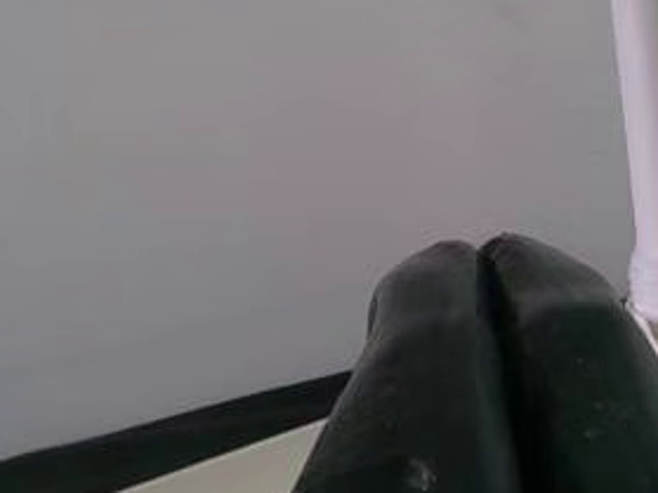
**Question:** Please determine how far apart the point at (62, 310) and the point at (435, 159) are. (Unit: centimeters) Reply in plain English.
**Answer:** Measured point to point, the point at (62, 310) and the point at (435, 159) are 22.6 cm apart.

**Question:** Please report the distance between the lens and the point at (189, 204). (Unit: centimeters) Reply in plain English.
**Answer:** The estimated depth of the point at (189, 204) from the camera is 53.5 cm.

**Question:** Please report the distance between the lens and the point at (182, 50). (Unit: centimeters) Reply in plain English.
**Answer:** Relative to the camera, the point at (182, 50) sits at a depth of 51.5 cm.

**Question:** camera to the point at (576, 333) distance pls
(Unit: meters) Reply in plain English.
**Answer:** The point at (576, 333) appears at a camera distance of 0.070 m.

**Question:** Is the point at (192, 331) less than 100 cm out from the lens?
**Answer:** Yes

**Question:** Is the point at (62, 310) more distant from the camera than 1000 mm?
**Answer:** No

